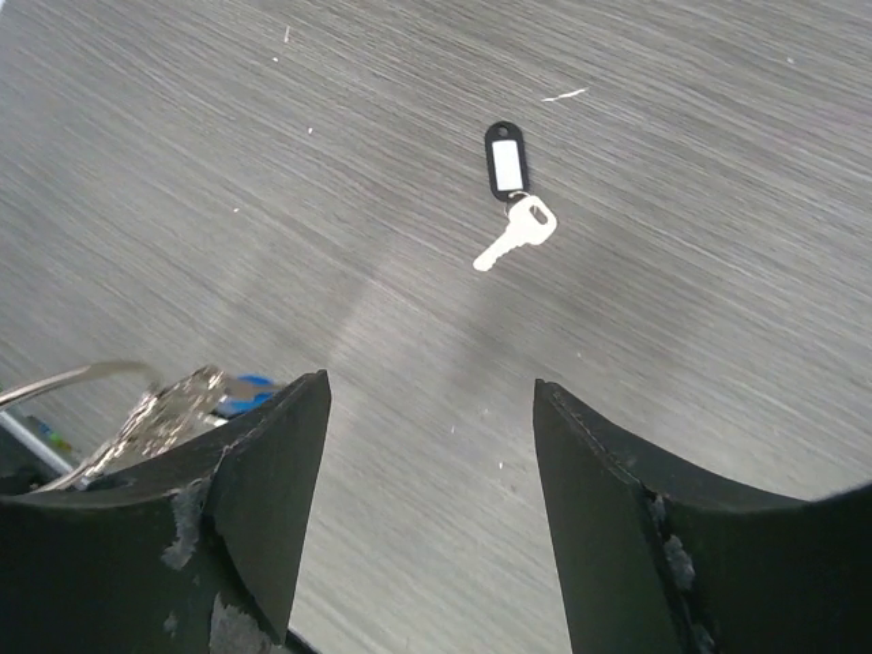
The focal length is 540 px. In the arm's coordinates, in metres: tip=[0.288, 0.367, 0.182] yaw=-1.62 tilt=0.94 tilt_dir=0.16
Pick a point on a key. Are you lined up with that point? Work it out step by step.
Key: at (525, 230)
Where the gripper would land, going straight down: (513, 368)
Offset right in the image ≈ 0.008 m
Offset up in the image ≈ 0.078 m
Image right, in the arm's axes = (cos(yaw), sin(yaw)) = (cos(-1.62), sin(-1.62)) = (-0.049, -0.999)
Image up, in the arm's axes = (-sin(yaw), cos(yaw)) = (0.999, -0.049)
Move = offset right × image right + offset up × image up = 0.008 × (-0.049, -0.999) + 0.078 × (0.999, -0.049) = (0.078, -0.012) m
New position = tip + move = (0.288, 0.367) + (0.078, -0.012) = (0.366, 0.355) m
Length of the move = √(0.078² + (-0.012)²) = 0.079 m
Lined up (within 0.02 m)? 0.079 ≥ 0.02, so no
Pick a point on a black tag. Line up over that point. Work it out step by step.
Black tag: at (504, 139)
Where the gripper would land, going straight down: (513, 368)
Offset right in the image ≈ -0.002 m
Offset up in the image ≈ 0.129 m
Image right, in the arm's axes = (cos(yaw), sin(yaw)) = (cos(-1.62), sin(-1.62)) = (-0.049, -0.999)
Image up, in the arm's axes = (-sin(yaw), cos(yaw)) = (0.999, -0.049)
Move = offset right × image right + offset up × image up = -0.002 × (-0.049, -0.999) + 0.129 × (0.999, -0.049) = (0.129, -0.004) m
New position = tip + move = (0.288, 0.367) + (0.129, -0.004) = (0.417, 0.363) m
Length of the move = √(0.129² + (-0.004)²) = 0.129 m
Lined up already (within 0.02 m)? 0.129 ≥ 0.02, so no
